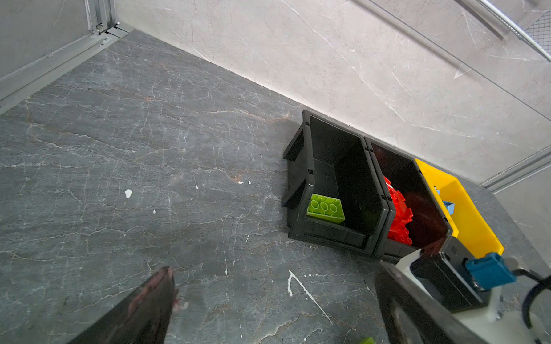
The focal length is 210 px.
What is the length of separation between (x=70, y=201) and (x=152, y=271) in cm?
10.5

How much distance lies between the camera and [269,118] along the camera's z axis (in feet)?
1.356

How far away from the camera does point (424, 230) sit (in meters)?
0.334

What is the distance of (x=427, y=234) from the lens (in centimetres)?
32.7

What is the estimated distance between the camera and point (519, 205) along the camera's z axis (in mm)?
660

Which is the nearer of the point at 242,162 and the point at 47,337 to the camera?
the point at 47,337

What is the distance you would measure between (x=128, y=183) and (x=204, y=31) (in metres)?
0.354

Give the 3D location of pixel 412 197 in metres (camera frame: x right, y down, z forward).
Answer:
(0.244, 0.041, 0.366)

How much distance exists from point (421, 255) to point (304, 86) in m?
0.446

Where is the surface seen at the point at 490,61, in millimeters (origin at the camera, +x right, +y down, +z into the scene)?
(483, -231, 447)

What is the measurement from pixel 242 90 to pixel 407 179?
0.362 m

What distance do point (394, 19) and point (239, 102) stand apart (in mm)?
348

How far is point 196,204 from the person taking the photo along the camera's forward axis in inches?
10.01

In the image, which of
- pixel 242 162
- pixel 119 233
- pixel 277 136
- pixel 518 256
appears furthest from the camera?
pixel 518 256

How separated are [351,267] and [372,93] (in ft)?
1.333

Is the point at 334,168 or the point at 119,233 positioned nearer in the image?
the point at 119,233

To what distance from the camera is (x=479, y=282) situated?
12.8cm

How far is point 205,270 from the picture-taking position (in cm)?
21.9

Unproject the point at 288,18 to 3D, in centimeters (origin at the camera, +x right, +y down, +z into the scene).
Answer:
(2.6, -29.3, 40.9)

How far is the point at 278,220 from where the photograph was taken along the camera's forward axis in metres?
0.287

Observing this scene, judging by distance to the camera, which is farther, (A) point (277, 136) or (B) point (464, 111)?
(B) point (464, 111)

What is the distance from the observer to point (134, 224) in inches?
8.54

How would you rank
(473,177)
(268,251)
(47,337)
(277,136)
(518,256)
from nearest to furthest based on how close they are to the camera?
(47,337), (268,251), (277,136), (518,256), (473,177)
